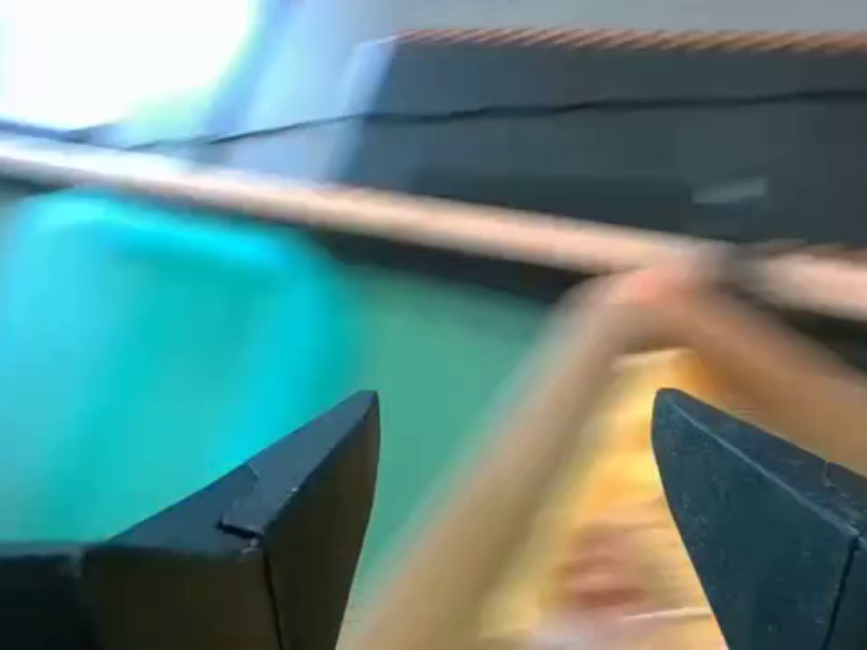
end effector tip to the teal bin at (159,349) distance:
12.0 in
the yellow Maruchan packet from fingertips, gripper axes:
1.4 in to the right, 4.6 in down, 3.0 in forward
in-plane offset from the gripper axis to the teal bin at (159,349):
7.7 in to the left, 3.1 in down
